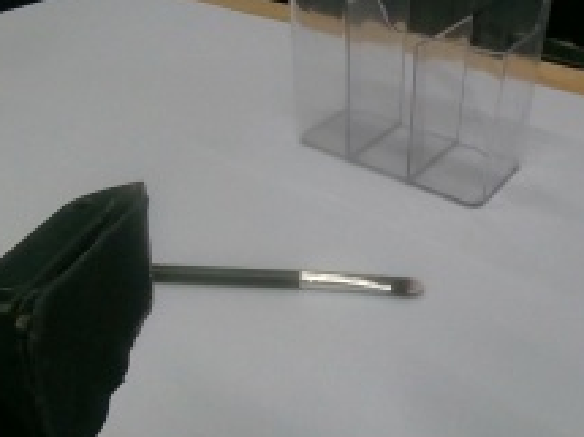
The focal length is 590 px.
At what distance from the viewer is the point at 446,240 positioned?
0.936 ft

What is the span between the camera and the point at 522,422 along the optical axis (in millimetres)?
203

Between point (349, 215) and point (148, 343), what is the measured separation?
0.391ft

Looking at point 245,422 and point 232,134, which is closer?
point 245,422

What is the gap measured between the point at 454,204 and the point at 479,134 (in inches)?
1.75

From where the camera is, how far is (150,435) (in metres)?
0.21

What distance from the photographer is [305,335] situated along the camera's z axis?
0.795 ft

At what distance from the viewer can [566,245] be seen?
27.6 cm

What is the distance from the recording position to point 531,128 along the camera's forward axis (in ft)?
1.22

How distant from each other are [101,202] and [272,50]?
0.45m

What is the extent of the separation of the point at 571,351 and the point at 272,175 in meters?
0.18

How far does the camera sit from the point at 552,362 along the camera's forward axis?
0.22 metres

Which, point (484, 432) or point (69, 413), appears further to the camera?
point (484, 432)

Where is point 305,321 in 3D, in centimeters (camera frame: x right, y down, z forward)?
(0.6, 4.3, 24.8)

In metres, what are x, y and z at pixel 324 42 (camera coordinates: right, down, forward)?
(0.018, -0.096, 0.317)

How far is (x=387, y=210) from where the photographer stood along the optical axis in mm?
308

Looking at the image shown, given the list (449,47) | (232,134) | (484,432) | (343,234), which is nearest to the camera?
(484,432)

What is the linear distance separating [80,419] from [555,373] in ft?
0.63

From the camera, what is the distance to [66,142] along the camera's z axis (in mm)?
387

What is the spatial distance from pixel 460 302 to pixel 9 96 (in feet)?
1.22

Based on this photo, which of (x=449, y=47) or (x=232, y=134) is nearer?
(x=449, y=47)

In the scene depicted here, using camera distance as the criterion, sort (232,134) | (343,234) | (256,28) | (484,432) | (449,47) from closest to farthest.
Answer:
(484,432) < (449,47) < (343,234) < (232,134) < (256,28)

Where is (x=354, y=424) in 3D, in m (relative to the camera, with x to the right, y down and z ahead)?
(0.022, 0.071, 0.207)
